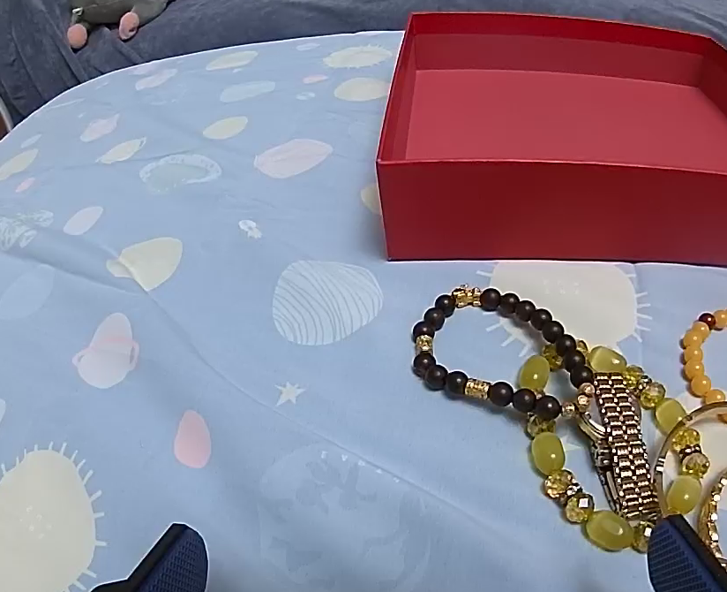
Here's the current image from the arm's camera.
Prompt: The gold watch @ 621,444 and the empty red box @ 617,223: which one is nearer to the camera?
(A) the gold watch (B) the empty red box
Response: (A)

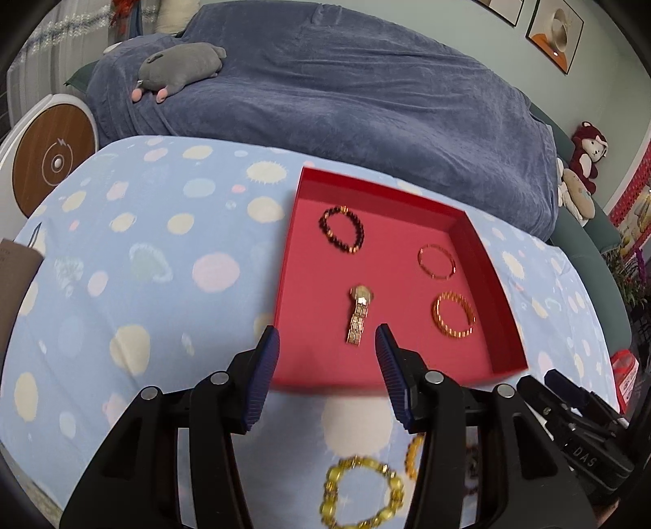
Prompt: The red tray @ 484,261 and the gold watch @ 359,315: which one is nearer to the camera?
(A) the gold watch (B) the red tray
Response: (A)

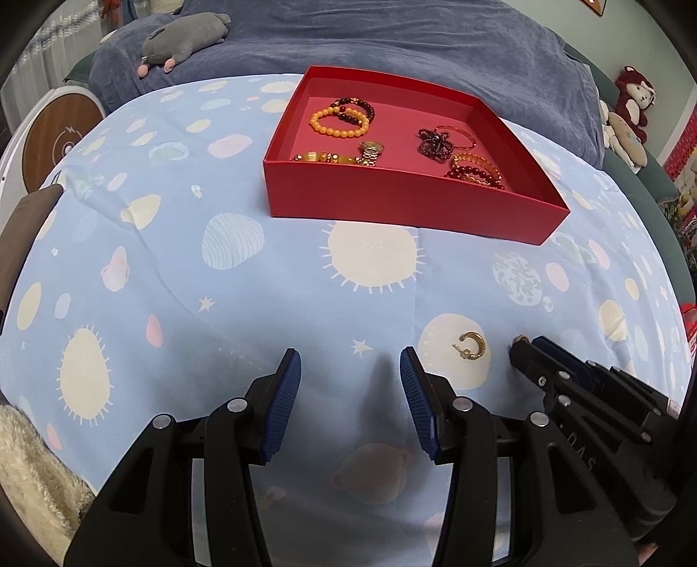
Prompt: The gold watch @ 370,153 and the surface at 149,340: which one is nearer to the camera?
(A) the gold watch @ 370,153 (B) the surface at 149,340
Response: (B)

